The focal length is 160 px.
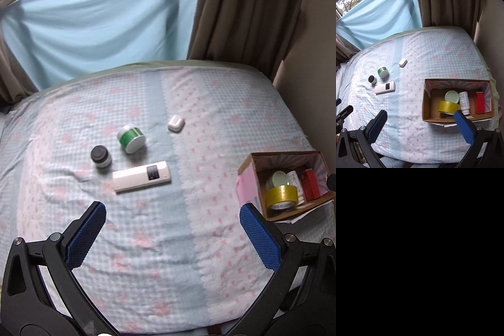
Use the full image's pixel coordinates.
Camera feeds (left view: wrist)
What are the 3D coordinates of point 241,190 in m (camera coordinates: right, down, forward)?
(0.195, 0.064, 0.393)

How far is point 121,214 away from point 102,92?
1.626ft

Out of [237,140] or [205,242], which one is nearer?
[205,242]

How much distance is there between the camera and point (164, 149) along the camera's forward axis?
47.1 cm

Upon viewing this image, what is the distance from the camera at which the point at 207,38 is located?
0.602 metres

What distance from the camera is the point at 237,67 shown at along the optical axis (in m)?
0.660

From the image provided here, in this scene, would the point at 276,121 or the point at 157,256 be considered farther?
the point at 276,121

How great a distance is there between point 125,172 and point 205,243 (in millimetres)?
279

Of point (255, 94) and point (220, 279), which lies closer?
point (220, 279)

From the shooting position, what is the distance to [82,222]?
3.38 inches

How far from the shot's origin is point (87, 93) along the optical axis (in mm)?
573

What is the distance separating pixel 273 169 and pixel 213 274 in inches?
14.07

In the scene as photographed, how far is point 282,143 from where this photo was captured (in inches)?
18.58

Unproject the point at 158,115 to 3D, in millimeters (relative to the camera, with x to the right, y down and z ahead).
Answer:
(-31, -180, 521)

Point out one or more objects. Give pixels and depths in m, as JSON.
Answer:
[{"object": "remote", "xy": [143, 178], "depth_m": 0.417}]

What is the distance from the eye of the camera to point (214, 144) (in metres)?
0.472

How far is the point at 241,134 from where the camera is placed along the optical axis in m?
0.488

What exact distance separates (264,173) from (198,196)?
0.221 metres
